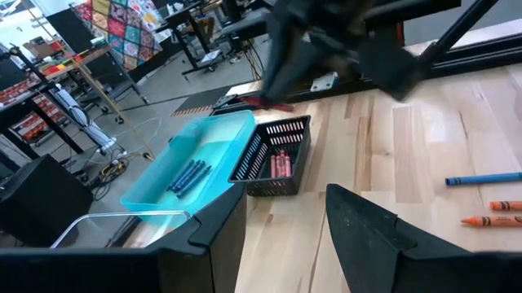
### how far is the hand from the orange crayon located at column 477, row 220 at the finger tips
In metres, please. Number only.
0.28

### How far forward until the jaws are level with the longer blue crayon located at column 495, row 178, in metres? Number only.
0.18

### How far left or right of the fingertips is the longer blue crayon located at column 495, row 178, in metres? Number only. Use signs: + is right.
0.26

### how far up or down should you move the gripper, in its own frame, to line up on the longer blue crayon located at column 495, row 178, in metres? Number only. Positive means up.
-0.08

